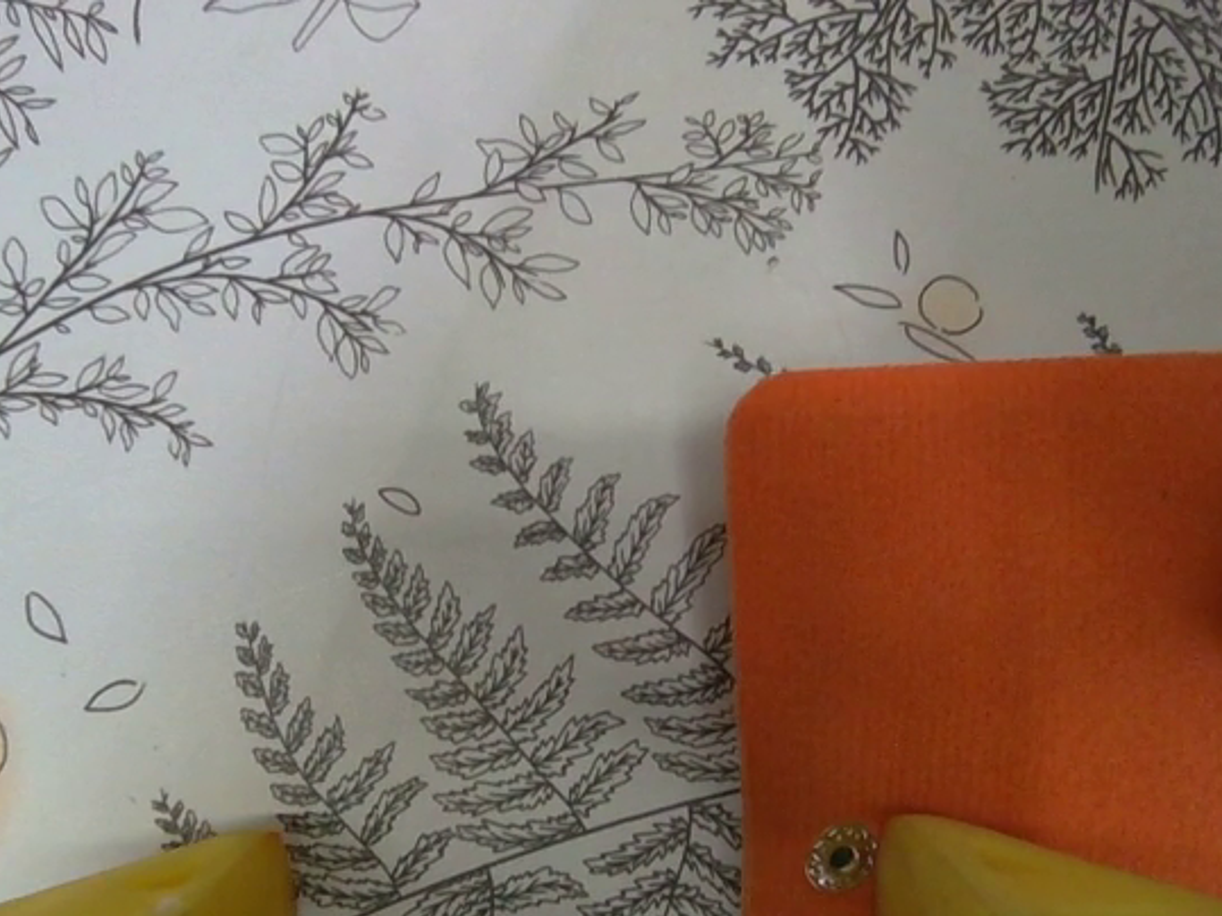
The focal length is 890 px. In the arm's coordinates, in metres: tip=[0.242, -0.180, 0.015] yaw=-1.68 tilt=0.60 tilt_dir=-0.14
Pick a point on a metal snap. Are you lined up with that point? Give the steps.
Metal snap: pixel (842, 858)
Spot straight below the gripper: (583, 863)
Offset right in the image ≈ 0.027 m
Offset up in the image ≈ 0.001 m
Image right, in the arm's axes = (cos(yaw), sin(yaw)) = (cos(-1.68), sin(-1.68)) = (-0.109, -0.994)
Image up, in the arm's axes = (-sin(yaw), cos(yaw)) = (0.994, -0.109)
Move = offset right * image right + offset up * image up = 0.027 * (-0.109, -0.994) + 0.001 * (0.994, -0.109) = (-0.002, -0.027) m
Target = tip + move = (0.242, -0.180) + (-0.002, -0.027) = (0.240, -0.207) m
Distance to move = sqrt((-0.002)^2 + (-0.027)^2) = 0.027 m
Lined up (within 0.02 m)? 0.027 >= 0.02, so no
